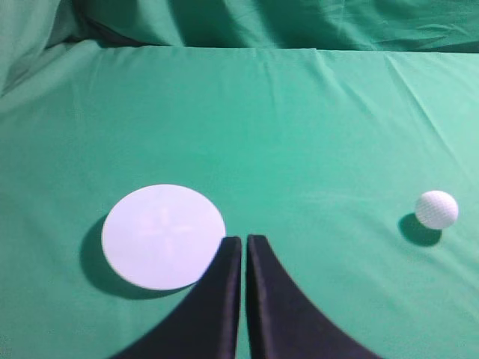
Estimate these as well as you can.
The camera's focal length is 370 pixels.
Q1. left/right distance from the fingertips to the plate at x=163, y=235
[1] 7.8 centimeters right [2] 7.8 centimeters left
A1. 2

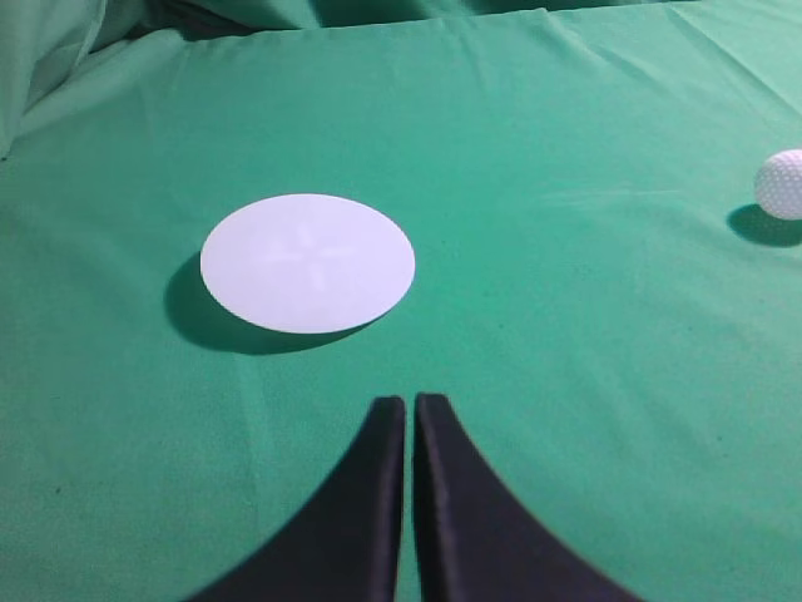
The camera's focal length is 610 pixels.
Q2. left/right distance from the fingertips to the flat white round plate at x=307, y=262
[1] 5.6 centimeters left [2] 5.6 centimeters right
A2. 1

